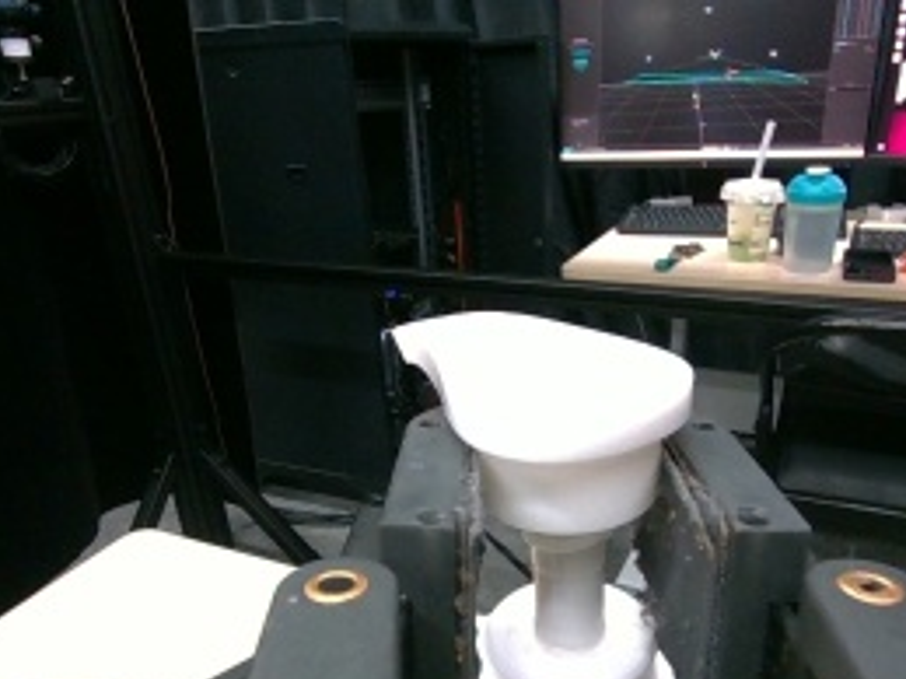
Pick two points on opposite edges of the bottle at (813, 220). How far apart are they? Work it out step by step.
Physical span ≈ 15.8 cm
Edge pixels: (809, 269), (819, 165)
Span in pixels = √((819 - 809)² + (269 - 165)²) = 104 px
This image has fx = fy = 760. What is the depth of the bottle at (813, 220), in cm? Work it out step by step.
Distance from the camera = focal length · physical span / span in pixels = 760 · 15.8 / 104 = 115.5 cm
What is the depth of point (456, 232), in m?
2.161
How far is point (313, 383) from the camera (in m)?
1.866
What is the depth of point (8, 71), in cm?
132.1
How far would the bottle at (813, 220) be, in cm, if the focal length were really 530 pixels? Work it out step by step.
Distance from the camera = focal length · physical span / span in pixels = 530 · 15.8 / 104 = 80.5 cm
